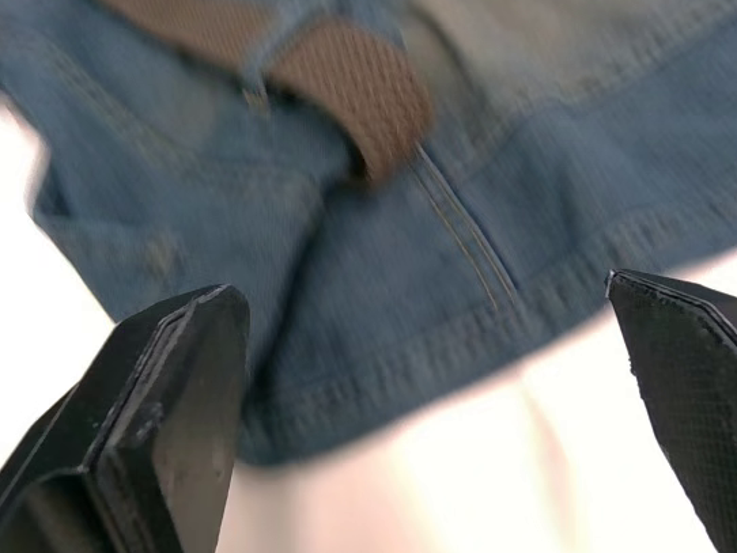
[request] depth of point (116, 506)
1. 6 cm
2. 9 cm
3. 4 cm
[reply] 1
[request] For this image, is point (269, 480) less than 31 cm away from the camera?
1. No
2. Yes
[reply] 2
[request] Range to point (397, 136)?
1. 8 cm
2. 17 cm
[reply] 2
